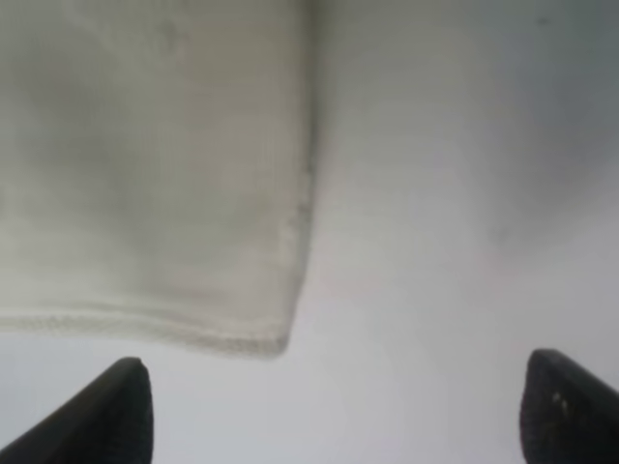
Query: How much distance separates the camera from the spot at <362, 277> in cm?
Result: 15.0cm
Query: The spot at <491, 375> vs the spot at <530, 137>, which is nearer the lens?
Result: The spot at <530, 137>
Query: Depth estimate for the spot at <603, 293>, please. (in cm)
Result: 14.6cm
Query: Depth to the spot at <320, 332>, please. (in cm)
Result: 16.0cm
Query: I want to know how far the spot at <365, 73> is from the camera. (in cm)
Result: 12.5cm
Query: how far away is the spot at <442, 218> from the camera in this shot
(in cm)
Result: 14.0cm
